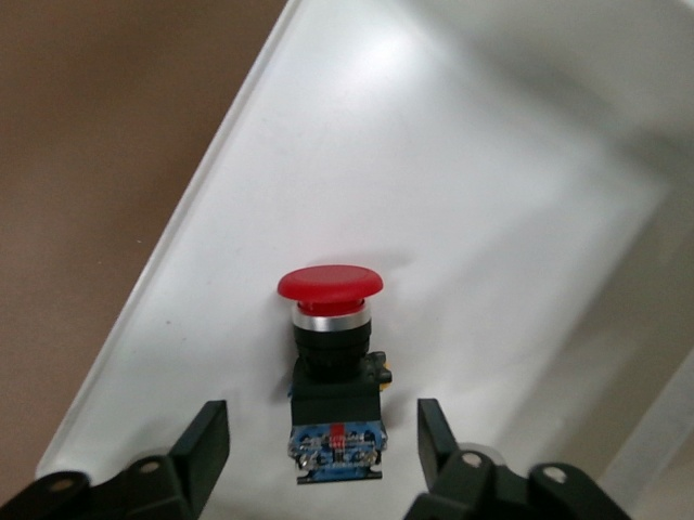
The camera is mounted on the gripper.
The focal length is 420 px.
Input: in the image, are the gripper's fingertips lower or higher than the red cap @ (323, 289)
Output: lower
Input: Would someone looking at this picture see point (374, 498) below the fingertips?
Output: yes
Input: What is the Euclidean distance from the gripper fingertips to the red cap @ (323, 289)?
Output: 5.2 centimetres
